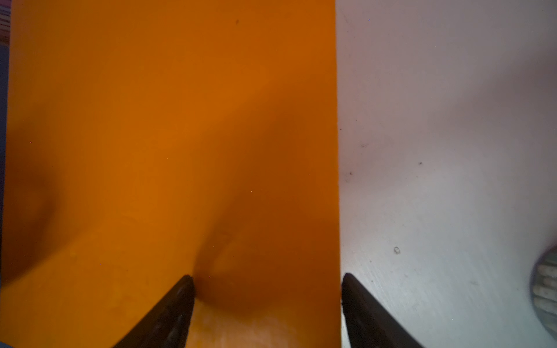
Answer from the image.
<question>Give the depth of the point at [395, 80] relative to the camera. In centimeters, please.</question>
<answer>approximately 17.7 cm</answer>
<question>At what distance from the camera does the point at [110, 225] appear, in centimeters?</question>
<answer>approximately 10.8 cm</answer>
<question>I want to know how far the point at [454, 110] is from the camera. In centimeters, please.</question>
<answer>approximately 16.2 cm</answer>
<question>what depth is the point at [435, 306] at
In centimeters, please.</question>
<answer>approximately 16.0 cm</answer>
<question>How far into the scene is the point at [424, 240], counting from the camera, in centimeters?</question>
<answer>approximately 16.4 cm</answer>
